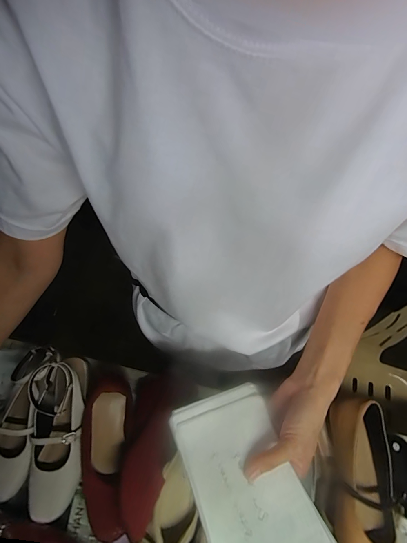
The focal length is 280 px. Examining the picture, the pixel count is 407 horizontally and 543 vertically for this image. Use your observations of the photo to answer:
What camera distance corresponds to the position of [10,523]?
402 mm

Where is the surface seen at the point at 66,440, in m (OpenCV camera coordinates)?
(-0.215, 0.265, 0.441)

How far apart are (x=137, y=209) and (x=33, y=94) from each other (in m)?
0.095

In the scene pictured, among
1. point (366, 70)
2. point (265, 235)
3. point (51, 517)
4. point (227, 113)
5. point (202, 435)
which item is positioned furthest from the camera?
point (51, 517)

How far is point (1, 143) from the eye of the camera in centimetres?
20.5

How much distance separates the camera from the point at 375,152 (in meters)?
0.161

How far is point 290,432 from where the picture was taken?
28.9 cm

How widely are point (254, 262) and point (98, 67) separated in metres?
0.168

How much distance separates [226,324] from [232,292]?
6.9 cm

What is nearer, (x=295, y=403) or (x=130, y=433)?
(x=295, y=403)

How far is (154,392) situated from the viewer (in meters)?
0.506

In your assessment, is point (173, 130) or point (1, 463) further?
point (1, 463)

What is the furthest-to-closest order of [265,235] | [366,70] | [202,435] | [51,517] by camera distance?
1. [51,517]
2. [202,435]
3. [265,235]
4. [366,70]

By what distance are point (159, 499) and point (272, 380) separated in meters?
0.277

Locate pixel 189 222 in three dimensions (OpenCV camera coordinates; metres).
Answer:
(-0.011, -0.037, 0.215)

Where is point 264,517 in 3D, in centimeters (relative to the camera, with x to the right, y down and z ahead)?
(5.8, 23.3, 26.9)

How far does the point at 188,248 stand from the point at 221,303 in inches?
3.87

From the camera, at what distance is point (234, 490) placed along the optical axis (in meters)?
0.280

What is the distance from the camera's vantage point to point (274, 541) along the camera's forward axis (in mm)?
257

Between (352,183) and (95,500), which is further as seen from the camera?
(95,500)

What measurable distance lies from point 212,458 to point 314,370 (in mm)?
142

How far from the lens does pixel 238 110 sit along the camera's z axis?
0.160 m

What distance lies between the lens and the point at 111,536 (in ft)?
1.352
